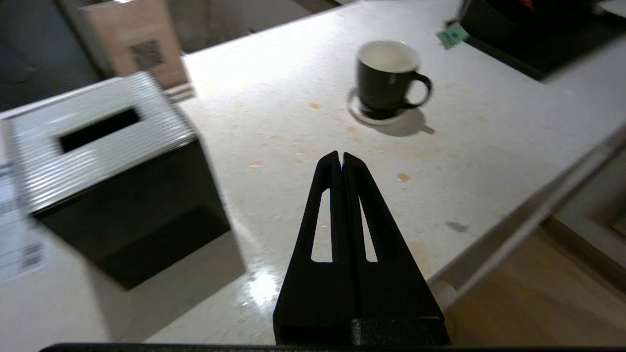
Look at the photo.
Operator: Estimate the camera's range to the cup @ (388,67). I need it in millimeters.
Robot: 466
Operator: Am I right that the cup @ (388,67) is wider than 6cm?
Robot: Yes
